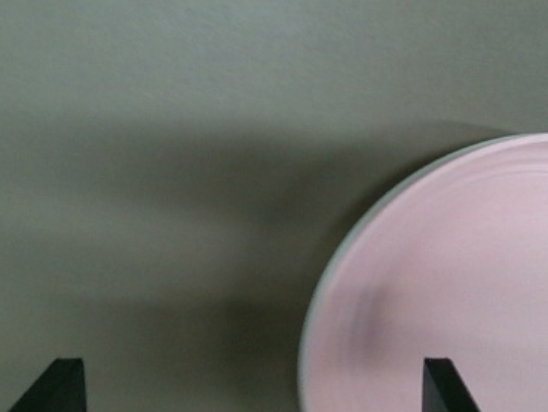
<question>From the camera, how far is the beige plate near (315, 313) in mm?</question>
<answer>240 mm.</answer>
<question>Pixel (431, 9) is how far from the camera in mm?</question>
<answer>232 mm.</answer>
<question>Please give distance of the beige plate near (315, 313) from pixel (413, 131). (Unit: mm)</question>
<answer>87 mm.</answer>
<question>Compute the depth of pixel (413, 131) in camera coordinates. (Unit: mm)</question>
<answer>244 mm.</answer>
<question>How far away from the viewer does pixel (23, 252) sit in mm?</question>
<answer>246 mm.</answer>
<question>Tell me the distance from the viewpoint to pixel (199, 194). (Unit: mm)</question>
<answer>245 mm.</answer>
